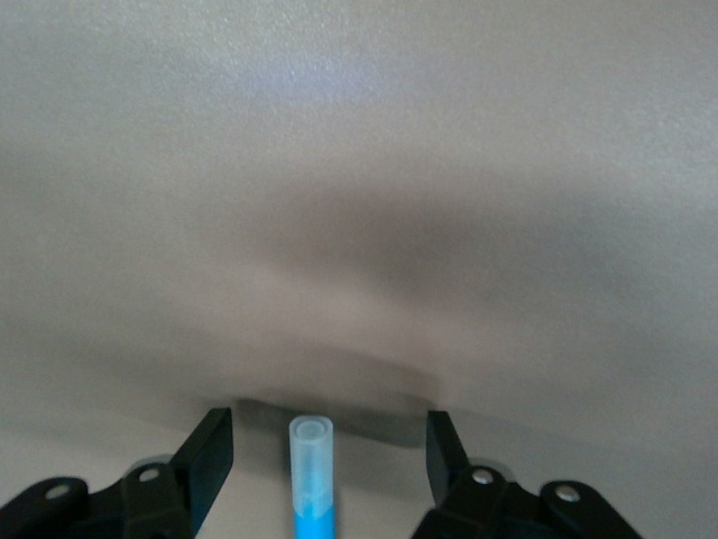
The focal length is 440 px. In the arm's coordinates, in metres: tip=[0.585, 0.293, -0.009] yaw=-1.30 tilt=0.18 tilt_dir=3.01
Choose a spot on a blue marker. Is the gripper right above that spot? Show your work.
Blue marker: pixel (311, 477)
Spot straight below the gripper: (333, 429)
Error right in the image: about -0.005 m
Error up in the image: about -0.008 m
Image right, in the arm's axes = (cos(yaw), sin(yaw)) = (cos(-1.30), sin(-1.30)) = (0.267, -0.964)
Image up, in the arm's axes = (-sin(yaw), cos(yaw)) = (0.964, 0.267)
Move = error right * image right + error up * image up = -0.005 * (0.267, -0.964) + (-0.008) * (0.964, 0.267) = (-0.009, 0.003) m
Goal = tip + move = (0.585, 0.293) + (-0.009, 0.003) = (0.576, 0.296) m
Distance to move = sqrt((-0.009)^2 + 0.003^2) = 0.009 m
Lined up (within 0.02 m)? 0.009 < 0.02, so yes
